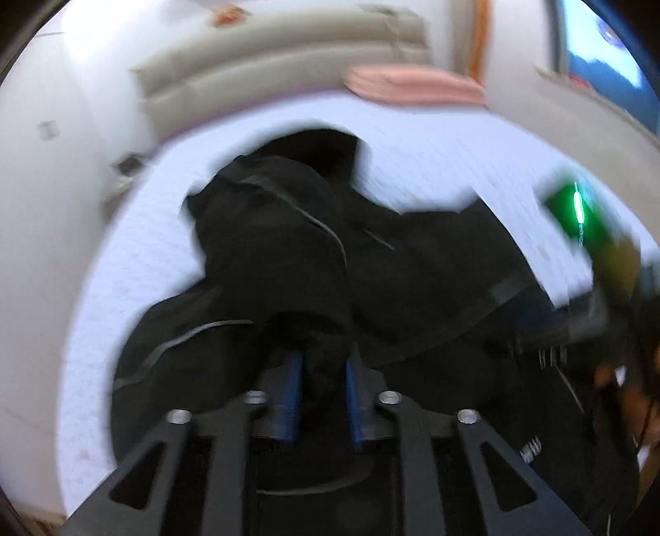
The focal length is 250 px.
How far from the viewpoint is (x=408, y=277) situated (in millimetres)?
224

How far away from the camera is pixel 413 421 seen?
6.1 centimetres

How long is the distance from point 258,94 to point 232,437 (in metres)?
1.544

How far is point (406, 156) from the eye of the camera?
1.738 ft

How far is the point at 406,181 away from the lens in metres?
0.449

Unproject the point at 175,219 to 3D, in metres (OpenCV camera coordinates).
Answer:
(-0.323, -0.134, 0.474)

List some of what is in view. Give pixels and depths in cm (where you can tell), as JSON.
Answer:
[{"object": "black jacket", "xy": [413, 256], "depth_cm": 24.3}, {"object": "bed", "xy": [136, 256], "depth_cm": 41.4}, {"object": "sleeve", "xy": [272, 231]}]

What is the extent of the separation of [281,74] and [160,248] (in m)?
1.267

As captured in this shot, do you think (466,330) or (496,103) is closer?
(466,330)

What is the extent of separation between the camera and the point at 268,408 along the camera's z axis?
0.071 m

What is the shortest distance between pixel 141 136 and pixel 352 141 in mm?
1742

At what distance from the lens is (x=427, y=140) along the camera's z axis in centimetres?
59.7

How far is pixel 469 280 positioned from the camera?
0.690 feet

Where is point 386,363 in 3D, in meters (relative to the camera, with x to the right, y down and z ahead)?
(0.048, 0.063, 0.187)

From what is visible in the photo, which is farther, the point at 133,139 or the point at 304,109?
the point at 133,139

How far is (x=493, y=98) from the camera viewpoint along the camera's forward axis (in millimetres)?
1274

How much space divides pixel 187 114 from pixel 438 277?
1544mm

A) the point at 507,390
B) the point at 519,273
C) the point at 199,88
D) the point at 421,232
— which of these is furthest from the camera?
the point at 199,88
